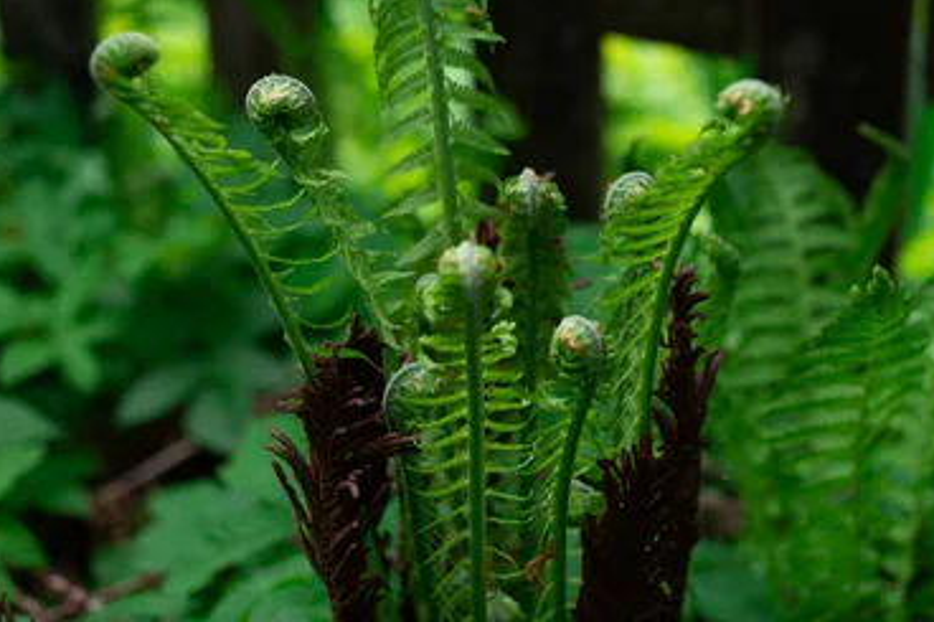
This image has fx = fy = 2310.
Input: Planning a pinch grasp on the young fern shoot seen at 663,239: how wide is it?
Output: Roughly 0.04 m.
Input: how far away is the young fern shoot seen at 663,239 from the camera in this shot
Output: Roughly 1.21 m.
